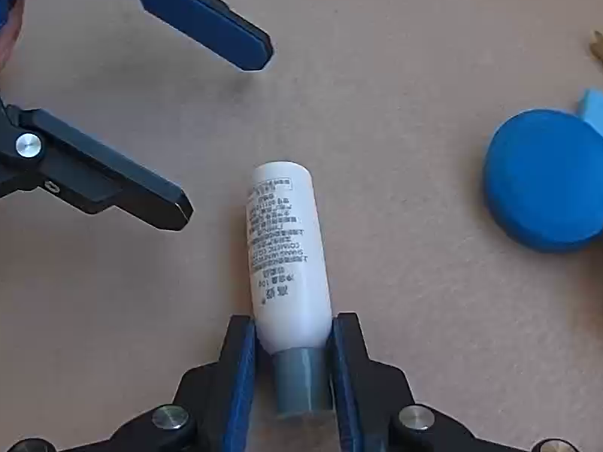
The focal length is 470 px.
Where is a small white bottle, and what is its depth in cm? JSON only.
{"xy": [286, 252], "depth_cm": 13.2}
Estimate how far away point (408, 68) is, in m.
0.222
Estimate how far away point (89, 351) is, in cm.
15.9
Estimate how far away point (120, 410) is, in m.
0.146
